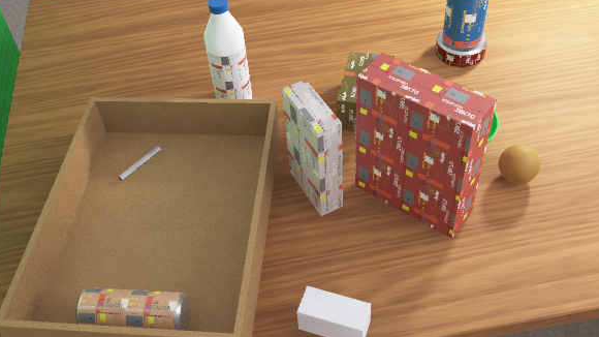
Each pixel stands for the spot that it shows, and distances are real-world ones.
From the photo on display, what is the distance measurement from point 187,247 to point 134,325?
0.15 meters

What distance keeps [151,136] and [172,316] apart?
370 mm

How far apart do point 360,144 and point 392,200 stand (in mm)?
99

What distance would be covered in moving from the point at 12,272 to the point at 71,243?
0.288ft

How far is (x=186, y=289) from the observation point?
881 mm

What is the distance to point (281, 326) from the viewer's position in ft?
2.77

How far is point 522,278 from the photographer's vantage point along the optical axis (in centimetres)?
87.1

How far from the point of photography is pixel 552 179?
976 mm

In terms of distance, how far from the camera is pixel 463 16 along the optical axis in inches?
42.33

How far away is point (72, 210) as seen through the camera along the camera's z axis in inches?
38.08

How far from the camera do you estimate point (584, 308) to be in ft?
2.75

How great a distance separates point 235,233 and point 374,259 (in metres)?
0.20

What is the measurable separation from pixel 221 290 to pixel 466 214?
35.2cm

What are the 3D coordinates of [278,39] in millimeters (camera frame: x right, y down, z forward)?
(-40, -241, 1230)

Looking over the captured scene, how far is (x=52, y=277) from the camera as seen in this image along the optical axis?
0.91 metres

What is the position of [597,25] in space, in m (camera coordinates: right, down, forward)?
(0.536, -0.258, 1.203)

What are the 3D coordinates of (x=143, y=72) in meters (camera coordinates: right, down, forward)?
(-0.286, -0.174, 1.189)

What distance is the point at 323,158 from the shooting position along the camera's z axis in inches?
34.07
